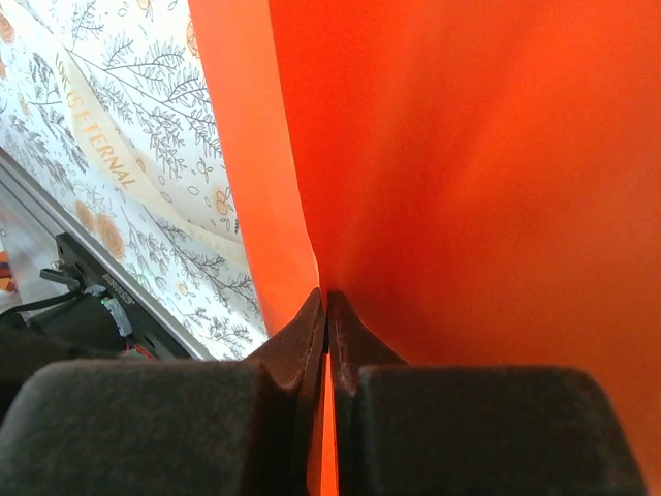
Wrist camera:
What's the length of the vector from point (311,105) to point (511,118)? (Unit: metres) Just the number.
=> 0.069
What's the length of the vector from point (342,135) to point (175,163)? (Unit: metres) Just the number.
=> 0.131
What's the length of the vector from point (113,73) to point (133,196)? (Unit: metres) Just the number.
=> 0.080
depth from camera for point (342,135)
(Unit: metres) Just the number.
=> 0.146
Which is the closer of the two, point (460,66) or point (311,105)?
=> point (460,66)
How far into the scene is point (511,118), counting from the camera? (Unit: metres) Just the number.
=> 0.120
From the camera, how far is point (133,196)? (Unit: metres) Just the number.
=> 0.282
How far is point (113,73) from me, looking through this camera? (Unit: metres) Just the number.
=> 0.240
